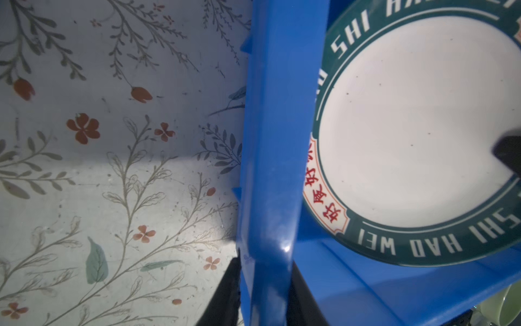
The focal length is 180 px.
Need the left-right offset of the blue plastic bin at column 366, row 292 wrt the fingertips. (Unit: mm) Approximately 82 mm to the right.
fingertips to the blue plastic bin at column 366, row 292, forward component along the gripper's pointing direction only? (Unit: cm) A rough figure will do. 2 cm in the pointing direction.
